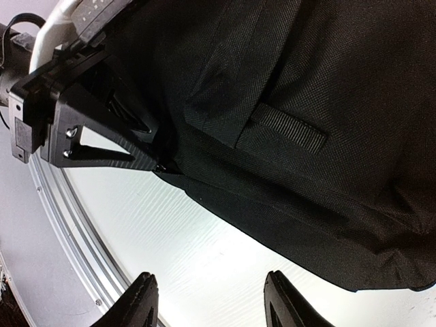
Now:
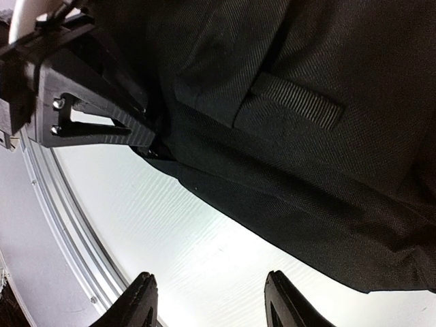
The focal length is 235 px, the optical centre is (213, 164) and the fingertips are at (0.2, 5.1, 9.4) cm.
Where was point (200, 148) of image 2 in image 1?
[205, 164]
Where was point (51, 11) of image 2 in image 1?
[67, 42]
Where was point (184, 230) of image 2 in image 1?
[187, 235]
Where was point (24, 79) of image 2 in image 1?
[49, 104]
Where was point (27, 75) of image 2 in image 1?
[52, 100]
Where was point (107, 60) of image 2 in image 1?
[119, 86]
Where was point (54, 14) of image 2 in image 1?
[70, 47]
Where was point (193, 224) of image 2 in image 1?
[195, 230]
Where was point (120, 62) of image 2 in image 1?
[131, 89]
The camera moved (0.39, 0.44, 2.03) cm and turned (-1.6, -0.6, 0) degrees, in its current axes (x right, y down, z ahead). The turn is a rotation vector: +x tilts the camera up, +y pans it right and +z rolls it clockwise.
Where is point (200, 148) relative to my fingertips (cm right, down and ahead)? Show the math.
Same point in image 1: (205, 164)
Lens distortion: small
Without the rotation = (205, 164) rotated by (1.6, 0.6, 0) degrees = (207, 157)
Shift in y = 157 - 148 = 9 px, too small to triangulate
Depth ≈ 16.0 cm
Right of the camera = (x - centre x) · depth / focal length = (200 - 213) · 16.0 / 235 = -0.9 cm
Down from the camera = (y - centre y) · depth / focal length = (148 - 164) · 16.0 / 235 = -1.1 cm
From the fingertips = (right, down, depth) - fingertips = (-0.9, -1.1, 16.0) - (0.2, 5.1, 9.4) = (-1.1, -6.2, 6.6) cm
Is that point where the fingertips would close? no
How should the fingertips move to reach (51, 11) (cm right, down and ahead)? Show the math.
Same point in image 1: (67, 42)
Lens distortion: too large to triangulate
Depth ≈ 9.4 cm
Right of the camera ≈ -9.4 cm
Down from the camera ≈ -8.9 cm
From the fingertips = (right, down, depth) - fingertips = (-9.4, -8.9, 9.4) - (0.2, 5.1, 9.4) = (-9.6, -14.0, 0.0) cm
Is that point where the fingertips would close? no
